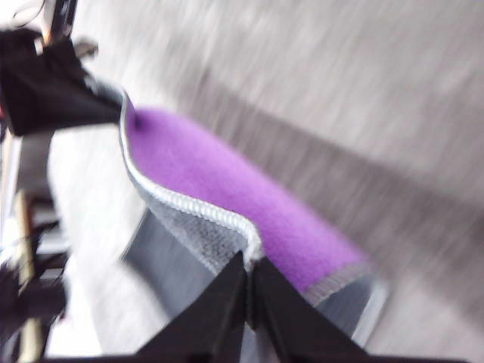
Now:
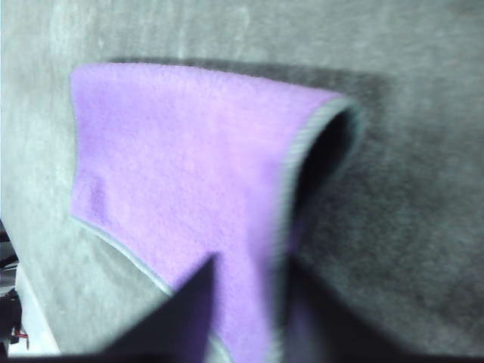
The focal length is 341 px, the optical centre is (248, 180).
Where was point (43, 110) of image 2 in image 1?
[108, 146]
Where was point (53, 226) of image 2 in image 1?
[103, 251]
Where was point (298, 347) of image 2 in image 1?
on the gripper
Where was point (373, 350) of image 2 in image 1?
on the gripper
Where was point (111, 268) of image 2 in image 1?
[146, 322]
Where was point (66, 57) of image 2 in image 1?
hidden
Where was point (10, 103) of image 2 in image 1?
hidden
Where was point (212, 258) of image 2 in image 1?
on the gripper
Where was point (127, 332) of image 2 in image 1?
on the gripper
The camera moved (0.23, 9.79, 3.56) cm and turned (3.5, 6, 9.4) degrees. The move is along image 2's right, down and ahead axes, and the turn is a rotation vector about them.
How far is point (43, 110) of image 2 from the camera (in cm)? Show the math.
Match in image 1: (108, 146)
Lens distortion: small
With the camera's turn undone = (108, 146) rotated by (-3.5, -6, -9.4) degrees = (63, 193)
Shift in y = 193 - 110 = 83 px
Pixels from centre = 193 - 180 = 13 px
Depth = (focal length * move down - pixels from centre * move ahead) / shift = (341 * 9.79 - 13 * 3.56) / 83 = (3338.39 - 46.28) / 83 = 3292.11 / 83 = 39.7 cm
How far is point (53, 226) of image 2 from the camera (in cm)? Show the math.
Match in image 1: (103, 251)
Lens distortion: small
With the camera's turn undone = (103, 251) rotated by (-3.5, -6, -9.4) degrees = (72, 305)
Shift in y = 305 - 226 = 79 px
Pixels from centre = 305 - 180 = 125 px
Depth = (focal length * move down - pixels from centre * move ahead) / shift = (341 * 9.79 - 125 * 3.56) / 79 = (3338.39 - 445) / 79 = 2893.39 / 79 = 36.6 cm
